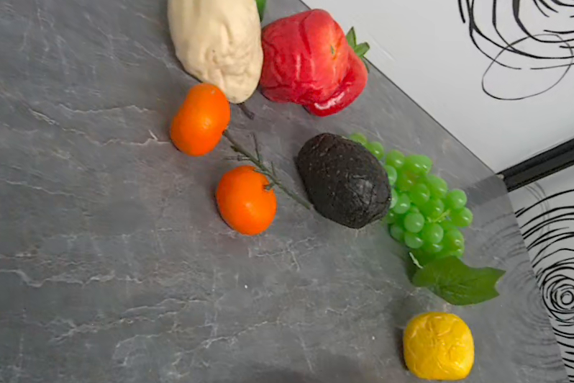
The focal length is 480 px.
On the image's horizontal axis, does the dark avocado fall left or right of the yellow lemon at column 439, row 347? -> Left.
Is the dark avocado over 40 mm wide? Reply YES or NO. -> YES.
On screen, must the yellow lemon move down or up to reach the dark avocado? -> Up.
